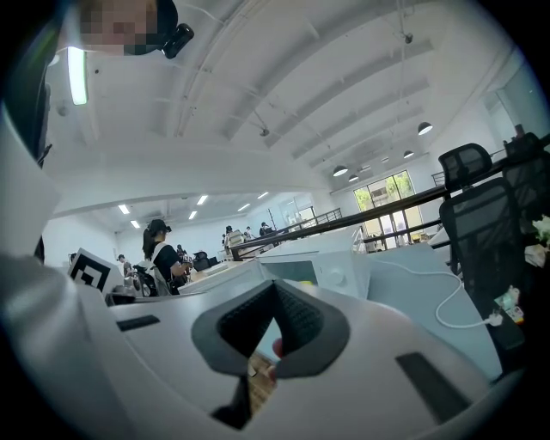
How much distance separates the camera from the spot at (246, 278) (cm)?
55
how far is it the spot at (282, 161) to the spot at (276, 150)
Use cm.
42
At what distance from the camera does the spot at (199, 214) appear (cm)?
493
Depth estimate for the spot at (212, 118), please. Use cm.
223
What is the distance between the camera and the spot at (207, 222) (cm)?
517
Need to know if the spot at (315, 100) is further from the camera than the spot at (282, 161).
no
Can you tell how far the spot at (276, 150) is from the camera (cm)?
430
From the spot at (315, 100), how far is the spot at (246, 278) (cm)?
401
